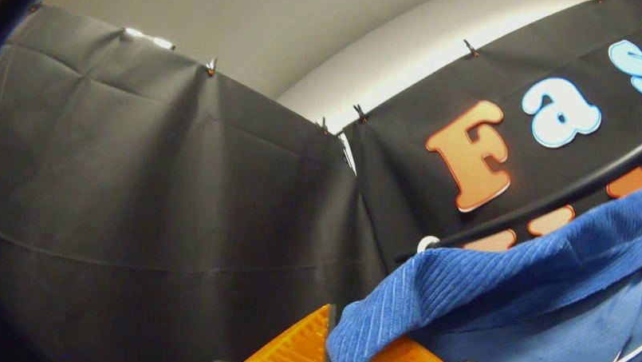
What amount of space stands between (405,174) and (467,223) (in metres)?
0.298

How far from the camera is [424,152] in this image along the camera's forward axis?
0.796 metres

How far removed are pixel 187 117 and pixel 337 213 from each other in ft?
1.873

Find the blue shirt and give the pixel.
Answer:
(537, 288)

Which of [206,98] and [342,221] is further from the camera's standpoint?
[342,221]

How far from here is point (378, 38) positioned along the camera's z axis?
173.3 centimetres

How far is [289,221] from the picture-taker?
2.228 feet

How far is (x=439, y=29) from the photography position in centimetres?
133.3

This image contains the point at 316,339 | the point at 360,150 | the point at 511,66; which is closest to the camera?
the point at 316,339

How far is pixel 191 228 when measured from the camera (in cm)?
46.4

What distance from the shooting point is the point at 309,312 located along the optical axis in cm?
55.7

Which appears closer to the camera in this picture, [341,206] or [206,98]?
[206,98]

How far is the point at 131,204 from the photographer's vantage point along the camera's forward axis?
1.266ft

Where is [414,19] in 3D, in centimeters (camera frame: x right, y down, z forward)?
(69.1, -143.7, 152.2)

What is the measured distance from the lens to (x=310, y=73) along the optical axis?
2131 mm

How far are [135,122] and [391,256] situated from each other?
865 millimetres

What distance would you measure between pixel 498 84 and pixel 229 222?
0.900m

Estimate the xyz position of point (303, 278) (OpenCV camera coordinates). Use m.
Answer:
(-0.049, 0.282, 0.610)
